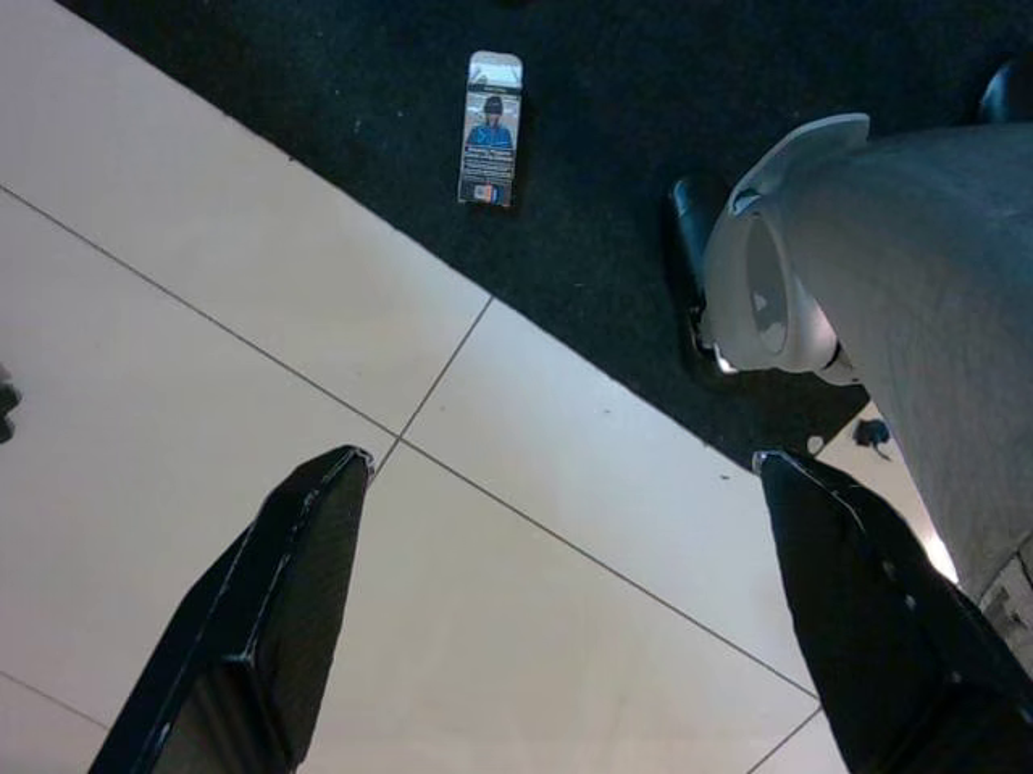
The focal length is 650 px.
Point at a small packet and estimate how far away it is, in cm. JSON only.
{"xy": [493, 76], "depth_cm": 54.9}
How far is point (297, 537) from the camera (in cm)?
8.0
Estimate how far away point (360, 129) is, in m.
0.590
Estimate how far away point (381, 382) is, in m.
0.676
